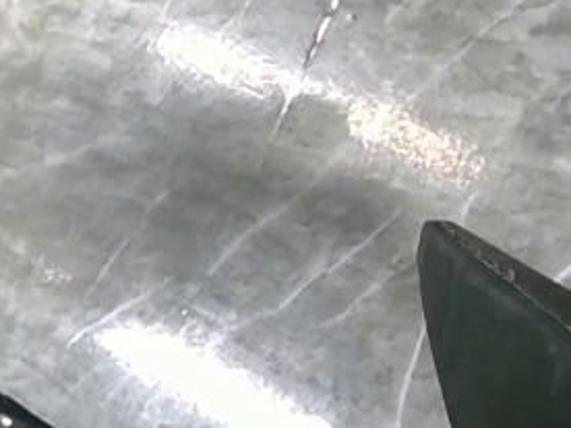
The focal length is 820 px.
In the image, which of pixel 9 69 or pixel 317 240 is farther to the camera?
pixel 9 69

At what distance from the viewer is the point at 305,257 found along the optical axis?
0.985ft

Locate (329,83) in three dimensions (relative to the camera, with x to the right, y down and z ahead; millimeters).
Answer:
(17, -50, 307)

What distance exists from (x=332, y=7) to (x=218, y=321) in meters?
0.13

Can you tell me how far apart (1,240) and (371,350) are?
0.16 meters

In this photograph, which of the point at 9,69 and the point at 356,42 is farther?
the point at 9,69

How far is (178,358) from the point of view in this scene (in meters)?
0.31

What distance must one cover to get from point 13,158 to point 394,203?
0.537ft

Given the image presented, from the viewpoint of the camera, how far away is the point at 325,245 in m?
0.30

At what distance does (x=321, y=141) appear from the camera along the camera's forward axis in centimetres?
30.5

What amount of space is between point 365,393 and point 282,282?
4.8 cm

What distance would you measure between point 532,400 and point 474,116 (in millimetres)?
199

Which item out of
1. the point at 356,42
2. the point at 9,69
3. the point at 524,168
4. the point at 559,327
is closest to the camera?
the point at 559,327

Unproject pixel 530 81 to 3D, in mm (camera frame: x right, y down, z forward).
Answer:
(85, -46, 288)

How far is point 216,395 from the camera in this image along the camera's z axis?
30.1 centimetres

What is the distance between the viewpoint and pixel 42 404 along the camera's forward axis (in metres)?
0.32

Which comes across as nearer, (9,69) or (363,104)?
(363,104)

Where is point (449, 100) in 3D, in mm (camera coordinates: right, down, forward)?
(58, -41, 294)

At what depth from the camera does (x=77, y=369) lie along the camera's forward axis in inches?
12.52

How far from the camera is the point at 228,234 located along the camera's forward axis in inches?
12.18

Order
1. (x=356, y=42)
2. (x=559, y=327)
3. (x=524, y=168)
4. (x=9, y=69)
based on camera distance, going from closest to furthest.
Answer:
(x=559, y=327) → (x=524, y=168) → (x=356, y=42) → (x=9, y=69)

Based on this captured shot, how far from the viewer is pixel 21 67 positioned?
1.140 ft

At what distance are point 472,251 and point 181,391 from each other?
0.652ft
